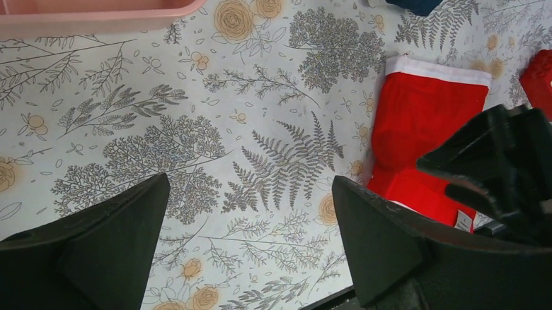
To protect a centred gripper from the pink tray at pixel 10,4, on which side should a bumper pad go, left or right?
left
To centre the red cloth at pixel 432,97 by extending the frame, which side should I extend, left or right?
right
